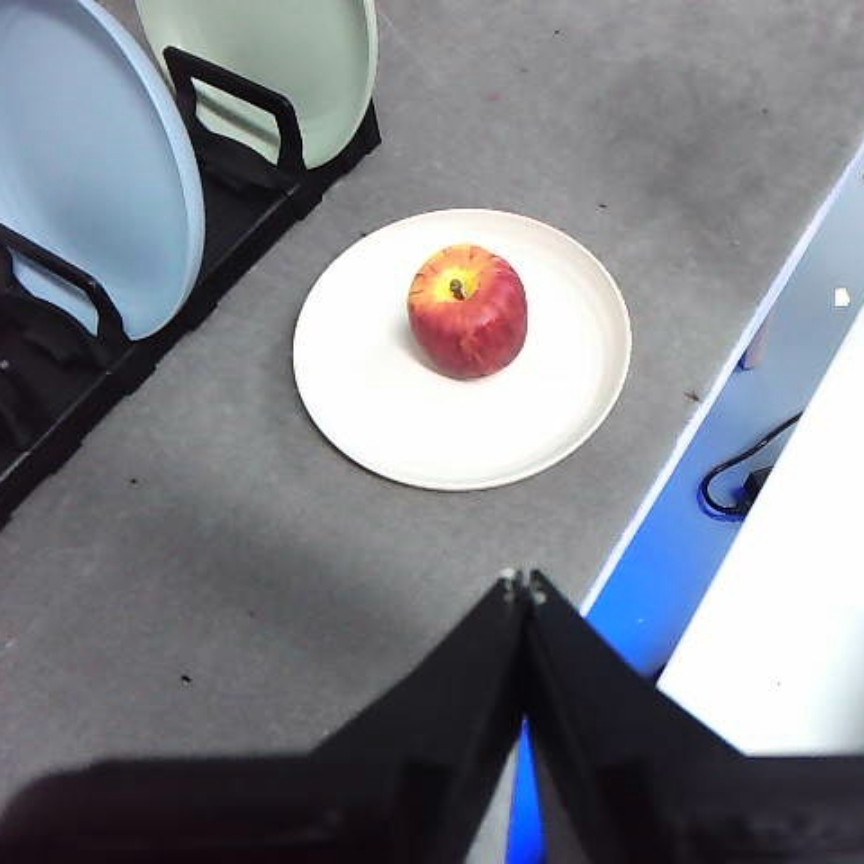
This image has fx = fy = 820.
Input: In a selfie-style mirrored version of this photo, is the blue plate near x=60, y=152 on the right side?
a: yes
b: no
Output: a
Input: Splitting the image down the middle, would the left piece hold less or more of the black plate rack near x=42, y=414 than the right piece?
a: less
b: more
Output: b
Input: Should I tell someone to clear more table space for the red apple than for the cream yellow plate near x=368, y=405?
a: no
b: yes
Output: a
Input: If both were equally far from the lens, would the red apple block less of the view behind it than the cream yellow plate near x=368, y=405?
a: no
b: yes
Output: b
